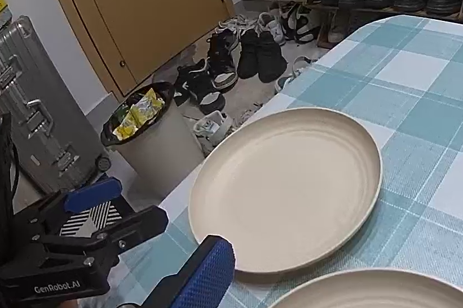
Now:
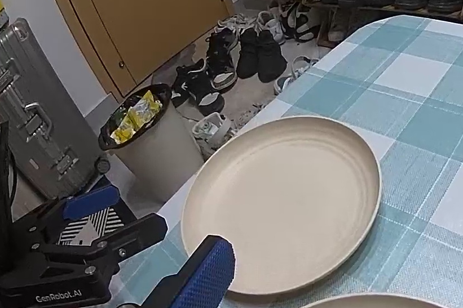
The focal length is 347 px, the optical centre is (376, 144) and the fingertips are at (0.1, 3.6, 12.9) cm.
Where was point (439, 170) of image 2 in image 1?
[436, 159]
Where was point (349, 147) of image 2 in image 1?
[351, 137]
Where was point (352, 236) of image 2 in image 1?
[353, 219]
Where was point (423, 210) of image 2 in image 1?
[422, 195]
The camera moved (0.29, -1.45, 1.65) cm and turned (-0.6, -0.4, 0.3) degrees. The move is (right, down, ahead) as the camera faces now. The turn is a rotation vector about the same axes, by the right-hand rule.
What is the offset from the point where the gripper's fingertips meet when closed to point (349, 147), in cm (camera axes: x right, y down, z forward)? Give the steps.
In image 1: (351, 137)
Lens distortion: small
Without the rotation = (351, 137) rotated by (0.6, 0.4, -0.3) degrees = (353, 133)
Parallax in y = 133 - 147 = -14 px
Pixels from centre = 133 - 144 = -11 px
Depth = (focal length * move down - pixels from centre * move ahead) / parallax = (347 * (-1.45) - (-11) * 1.65) / (-14) = (-503.15 - (-18.15)) / (-14) = -485 / (-14) = 34.6 cm
Right of the camera = (x - centre x) * depth / focal length = (349 - 376) * 34.6 / 347 = -2.7 cm
Down from the camera = (y - centre y) * depth / focal length = (147 - 144) * 34.6 / 347 = 0.3 cm
From the fingertips = (right, down, depth) - fingertips = (-2.7, 0.3, 34.6) - (0.1, 3.6, 12.9) = (-2.8, -3.3, 21.7) cm
Between the fingers? no
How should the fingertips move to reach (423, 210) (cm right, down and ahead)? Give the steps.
In image 1: (422, 195)
Lens distortion: small
Without the rotation = (422, 195) rotated by (0.6, 0.4, -0.3) degrees = (425, 191)
Parallax in y = 191 - 210 = -19 px
Pixels from centre = 191 - 144 = 47 px
Depth = (focal length * move down - pixels from centre * move ahead) / parallax = (347 * (-1.45) - 47 * 1.65) / (-19) = (-503.15 - 77.55) / (-19) = -580.7 / (-19) = 30.6 cm
Right of the camera ≈ 4.3 cm
Down from the camera ≈ 6.0 cm
From the fingertips = (right, down, depth) - fingertips = (4.3, 6.0, 30.6) - (0.1, 3.6, 12.9) = (4.2, 2.4, 17.7) cm
Between the fingers? no
